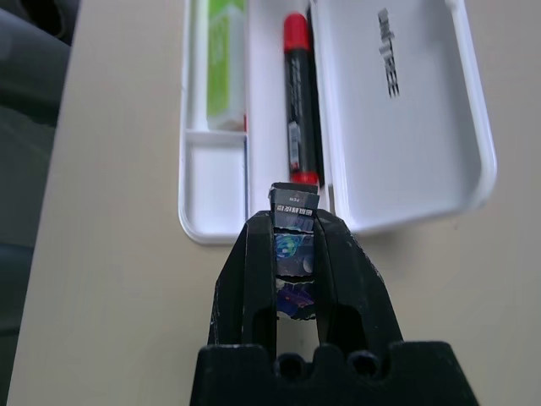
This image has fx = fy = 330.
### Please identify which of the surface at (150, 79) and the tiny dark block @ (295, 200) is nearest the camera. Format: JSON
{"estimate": "tiny dark block @ (295, 200)"}

